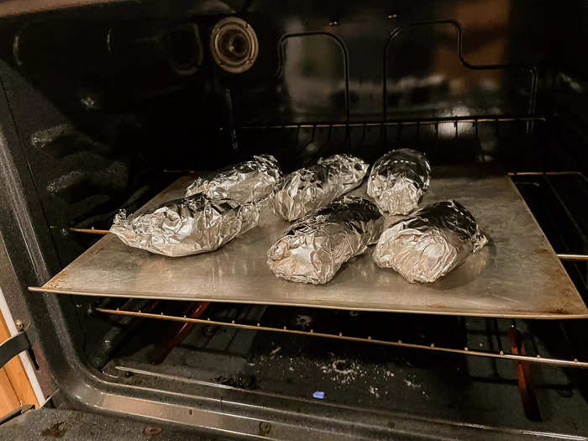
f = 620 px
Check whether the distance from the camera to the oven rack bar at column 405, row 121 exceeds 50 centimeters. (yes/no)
yes
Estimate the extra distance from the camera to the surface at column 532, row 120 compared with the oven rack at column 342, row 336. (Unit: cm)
Along the optical axis, the surface at column 532, row 120 is offset behind the oven rack at column 342, row 336 by 17.1 centimeters.
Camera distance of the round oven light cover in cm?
The range from the camera to the round oven light cover is 91.2 centimeters.
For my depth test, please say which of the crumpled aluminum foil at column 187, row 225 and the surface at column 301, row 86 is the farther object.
Of the two, the crumpled aluminum foil at column 187, row 225 and the surface at column 301, row 86, the farther is the surface at column 301, row 86.
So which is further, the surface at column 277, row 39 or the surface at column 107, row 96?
From the camera's viewpoint, the farther of the surface at column 277, row 39 and the surface at column 107, row 96 is the surface at column 277, row 39.
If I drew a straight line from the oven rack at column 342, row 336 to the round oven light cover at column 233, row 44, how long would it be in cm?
Measured point to point, the oven rack at column 342, row 336 and the round oven light cover at column 233, row 44 are 47.3 centimeters apart.
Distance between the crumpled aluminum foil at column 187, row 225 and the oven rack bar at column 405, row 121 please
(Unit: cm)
The estimated distance from the oven rack bar at column 405, row 121 to the crumpled aluminum foil at column 187, row 225 is 36.1 centimeters.
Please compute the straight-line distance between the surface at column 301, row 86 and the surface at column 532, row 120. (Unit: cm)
Measured in 3D, the distance from the surface at column 301, row 86 to the surface at column 532, row 120 is 32.5 centimeters.
